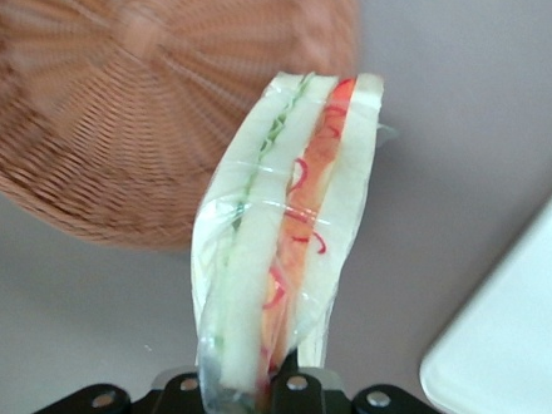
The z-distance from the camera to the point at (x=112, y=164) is 0.38 metres.
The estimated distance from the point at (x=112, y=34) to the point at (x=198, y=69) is 0.07 metres.
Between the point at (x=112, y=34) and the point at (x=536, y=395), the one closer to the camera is the point at (x=112, y=34).
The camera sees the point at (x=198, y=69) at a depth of 0.35 metres.
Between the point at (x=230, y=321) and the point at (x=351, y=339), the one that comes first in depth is the point at (x=230, y=321).
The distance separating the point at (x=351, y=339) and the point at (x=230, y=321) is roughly 0.31 metres.
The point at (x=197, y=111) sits 0.36 metres from the camera.
